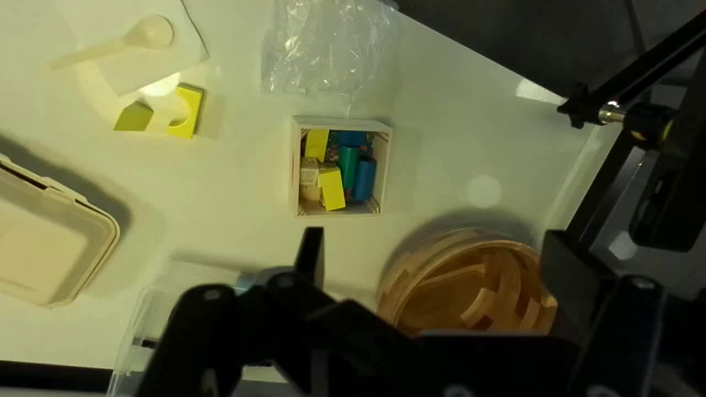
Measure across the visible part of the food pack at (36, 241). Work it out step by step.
Actual size ≈ 14.2 cm
Endpoints: (10, 295), (65, 185)
Size in pixels = √((65 − 10)² + (295 − 185)²) = 123 px
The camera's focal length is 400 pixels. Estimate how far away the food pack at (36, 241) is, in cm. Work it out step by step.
Depth = focal length × actual size ÷ size in pixels = 400 × 14.2 ÷ 123 = 46.2 cm
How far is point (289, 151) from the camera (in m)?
0.597
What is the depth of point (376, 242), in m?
0.707
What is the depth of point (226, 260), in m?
0.629
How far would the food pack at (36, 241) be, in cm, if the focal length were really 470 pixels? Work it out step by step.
Depth = focal length × actual size ÷ size in pixels = 470 × 14.2 ÷ 123 = 54.3 cm
